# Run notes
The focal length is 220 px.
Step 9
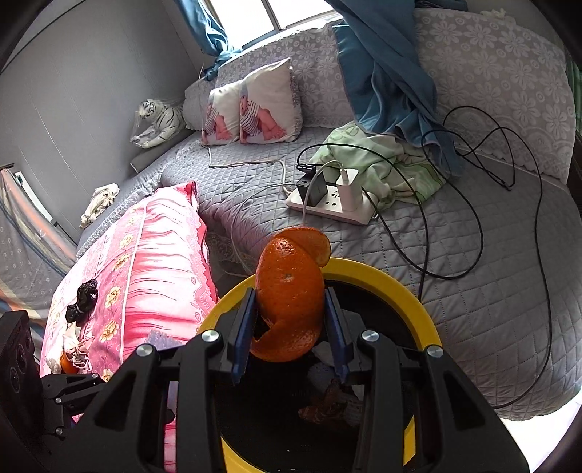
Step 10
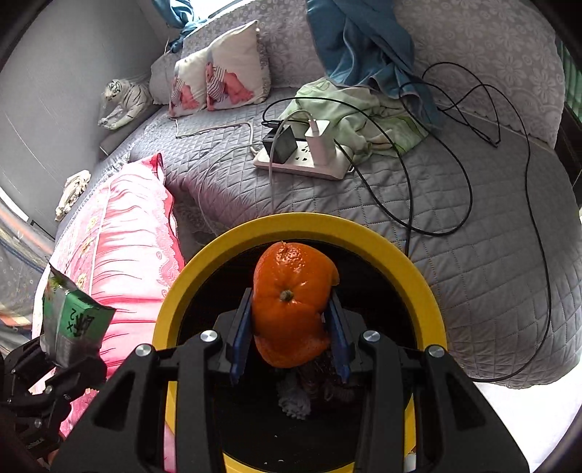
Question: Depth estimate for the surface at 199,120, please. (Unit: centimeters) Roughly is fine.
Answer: It's roughly 85cm from the lens.

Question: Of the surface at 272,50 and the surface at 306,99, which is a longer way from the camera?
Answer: The surface at 272,50 is deeper.

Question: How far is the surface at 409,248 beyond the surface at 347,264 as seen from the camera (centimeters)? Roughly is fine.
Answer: Something like 6cm.

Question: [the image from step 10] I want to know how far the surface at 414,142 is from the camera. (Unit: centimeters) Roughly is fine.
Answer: It's roughly 37cm from the lens.

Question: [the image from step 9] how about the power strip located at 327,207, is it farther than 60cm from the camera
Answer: No.

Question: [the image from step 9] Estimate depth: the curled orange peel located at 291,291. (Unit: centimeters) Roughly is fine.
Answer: It's roughly 11cm from the lens.

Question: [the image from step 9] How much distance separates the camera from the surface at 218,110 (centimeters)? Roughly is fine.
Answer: 109cm or so.

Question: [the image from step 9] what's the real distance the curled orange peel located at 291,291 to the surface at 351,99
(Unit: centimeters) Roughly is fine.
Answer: Approximately 70cm.

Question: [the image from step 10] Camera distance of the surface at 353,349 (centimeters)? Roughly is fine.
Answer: I'd estimate 7cm.

